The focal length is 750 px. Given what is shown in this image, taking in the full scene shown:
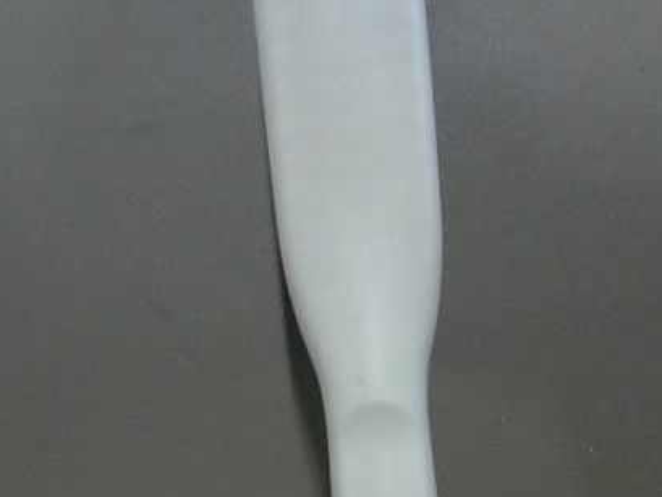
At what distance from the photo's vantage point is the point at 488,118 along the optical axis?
0.224 m

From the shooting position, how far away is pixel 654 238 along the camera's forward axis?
222 mm

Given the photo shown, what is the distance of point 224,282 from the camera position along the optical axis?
0.744ft

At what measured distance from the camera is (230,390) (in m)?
0.226

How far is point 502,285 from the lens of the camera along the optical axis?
22.3cm

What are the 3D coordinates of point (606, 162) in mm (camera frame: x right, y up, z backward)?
(82, 25, -223)

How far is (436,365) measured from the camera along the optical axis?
0.733 ft

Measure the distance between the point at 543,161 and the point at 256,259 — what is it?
9.0 cm

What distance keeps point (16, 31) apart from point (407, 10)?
11.8 cm

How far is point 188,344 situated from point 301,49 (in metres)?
0.094

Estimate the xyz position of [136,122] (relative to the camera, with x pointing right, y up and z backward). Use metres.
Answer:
(-0.059, 0.038, -0.229)

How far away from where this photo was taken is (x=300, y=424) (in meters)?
0.225

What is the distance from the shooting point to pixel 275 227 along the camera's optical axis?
22.7 centimetres

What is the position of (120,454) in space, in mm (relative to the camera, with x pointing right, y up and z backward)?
(-64, -63, -227)

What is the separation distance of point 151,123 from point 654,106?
150 mm

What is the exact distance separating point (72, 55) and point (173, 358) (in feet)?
0.318

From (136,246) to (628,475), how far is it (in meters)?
0.163

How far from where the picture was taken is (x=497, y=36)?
22.5 cm
